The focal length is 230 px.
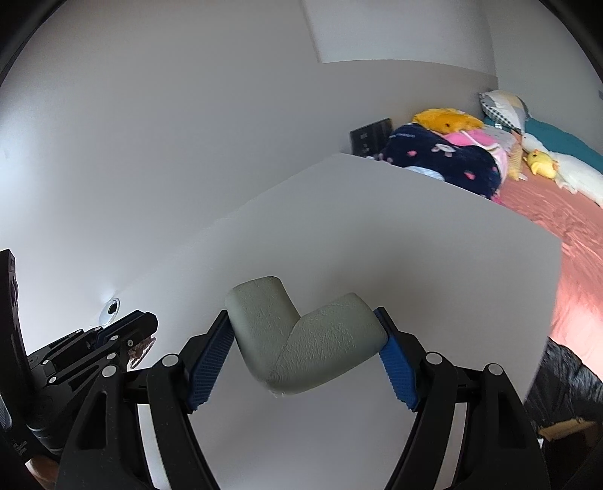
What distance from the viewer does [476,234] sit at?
230 mm

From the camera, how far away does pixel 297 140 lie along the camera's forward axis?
1.393 ft

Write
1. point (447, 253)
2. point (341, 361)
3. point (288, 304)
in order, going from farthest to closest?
point (447, 253) > point (288, 304) > point (341, 361)

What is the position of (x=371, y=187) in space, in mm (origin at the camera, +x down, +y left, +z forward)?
(-108, -111, 354)

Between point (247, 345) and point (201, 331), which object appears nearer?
point (247, 345)

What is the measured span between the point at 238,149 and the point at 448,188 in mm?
359

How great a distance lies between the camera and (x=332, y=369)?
0.087 metres

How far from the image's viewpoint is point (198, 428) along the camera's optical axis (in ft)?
0.495

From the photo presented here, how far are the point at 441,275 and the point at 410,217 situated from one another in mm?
103

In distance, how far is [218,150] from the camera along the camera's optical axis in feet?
1.130

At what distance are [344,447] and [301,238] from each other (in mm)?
246

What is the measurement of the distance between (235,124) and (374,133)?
361mm

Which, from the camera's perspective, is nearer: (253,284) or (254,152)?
(253,284)

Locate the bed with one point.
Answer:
(565, 210)

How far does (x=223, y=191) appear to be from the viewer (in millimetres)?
386

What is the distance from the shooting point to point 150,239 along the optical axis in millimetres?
338

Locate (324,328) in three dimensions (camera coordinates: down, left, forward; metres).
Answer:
(0.031, -0.009, 0.094)

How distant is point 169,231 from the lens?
354mm
